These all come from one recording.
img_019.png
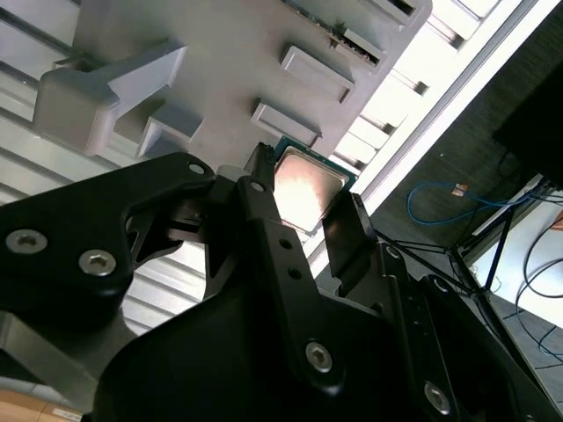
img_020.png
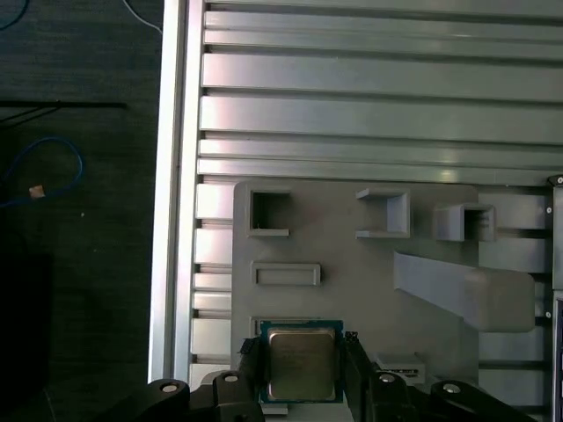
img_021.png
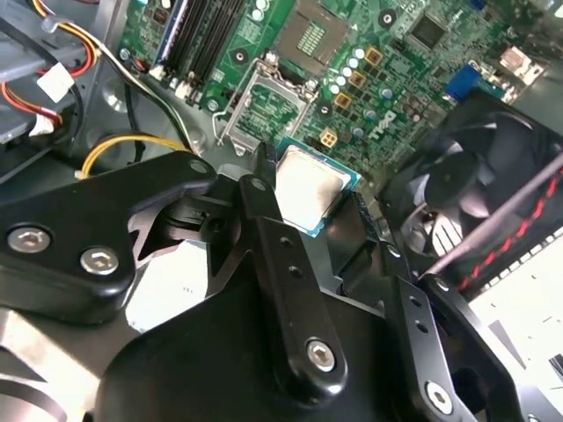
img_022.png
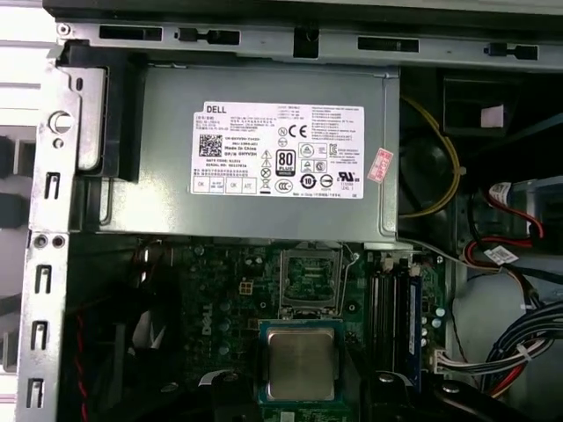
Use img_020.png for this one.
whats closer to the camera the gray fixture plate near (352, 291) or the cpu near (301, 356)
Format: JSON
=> {"value": "cpu"}
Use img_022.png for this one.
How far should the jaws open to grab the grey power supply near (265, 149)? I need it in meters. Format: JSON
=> {"value_m": 0.078}
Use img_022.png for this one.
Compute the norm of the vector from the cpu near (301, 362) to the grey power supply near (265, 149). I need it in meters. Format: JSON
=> {"value_m": 0.096}
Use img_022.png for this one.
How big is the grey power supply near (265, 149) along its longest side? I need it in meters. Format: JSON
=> {"value_m": 0.116}
